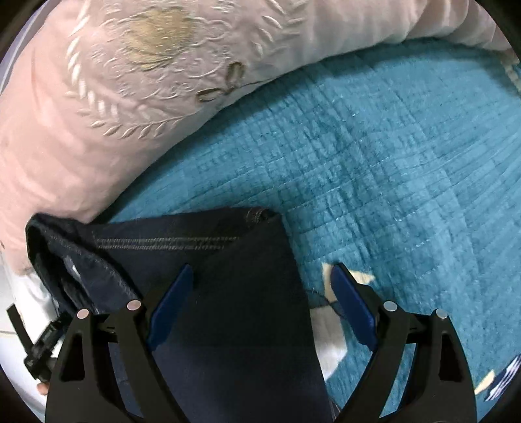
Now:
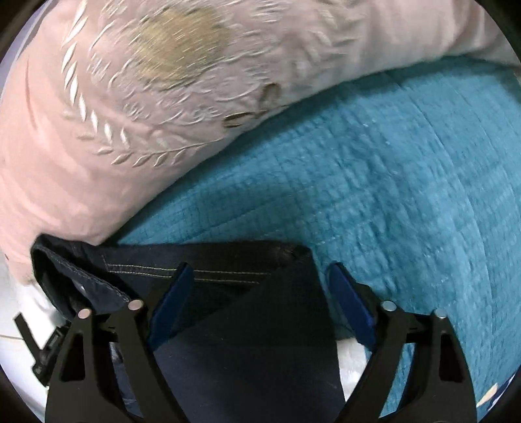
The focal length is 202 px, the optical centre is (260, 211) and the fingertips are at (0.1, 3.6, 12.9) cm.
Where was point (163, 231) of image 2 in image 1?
[149, 207]
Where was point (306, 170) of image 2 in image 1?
[278, 143]
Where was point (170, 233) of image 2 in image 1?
[155, 207]
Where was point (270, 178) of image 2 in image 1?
[244, 152]
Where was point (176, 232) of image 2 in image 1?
[161, 206]
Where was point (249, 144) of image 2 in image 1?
[226, 124]
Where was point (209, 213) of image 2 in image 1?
[190, 187]
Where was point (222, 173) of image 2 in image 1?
[202, 151]
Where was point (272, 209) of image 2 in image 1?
[245, 179]
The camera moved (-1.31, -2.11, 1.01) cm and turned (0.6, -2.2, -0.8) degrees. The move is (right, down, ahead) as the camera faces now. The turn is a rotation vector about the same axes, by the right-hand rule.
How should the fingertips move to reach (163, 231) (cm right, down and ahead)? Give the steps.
Match in image 1: (149, 207)
Lens distortion: too large to triangulate
Depth: about 17.0 cm
Right of the camera: about -8.8 cm
Down from the camera: about 1.9 cm
From the fingertips = (right, down, depth) - fingertips = (-8.8, 1.9, 17.0) - (0.1, 3.6, 12.9) = (-8.9, -1.7, 4.1) cm
Between the fingers? no
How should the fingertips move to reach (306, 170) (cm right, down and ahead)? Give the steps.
Match in image 1: (278, 143)
Lens distortion: small
Without the rotation = (278, 143) rotated by (-0.6, 2.2, 0.8) degrees = (287, 145)
Shift in y = 145 - 170 = -25 px
Pixels from centre = 145 - 211 = -66 px
Depth = (focal length * move down - pixels from centre * move ahead) / shift = (202 * (-2.11) - (-66) * 1.01) / (-25) = (-426.22 - (-66.66)) / (-25) = -359.56 / (-25) = 14.4 cm
Right of the camera = (x - centre x) * depth / focal length = (306 - 260) * 14.4 / 202 = 3.3 cm
Down from the camera = (y - centre y) * depth / focal length = (170 - 211) * 14.4 / 202 = -2.9 cm
From the fingertips = (right, down, depth) - fingertips = (3.3, -2.9, 14.4) - (0.1, 3.6, 12.9) = (3.2, -6.5, 1.5) cm
Between the fingers? no
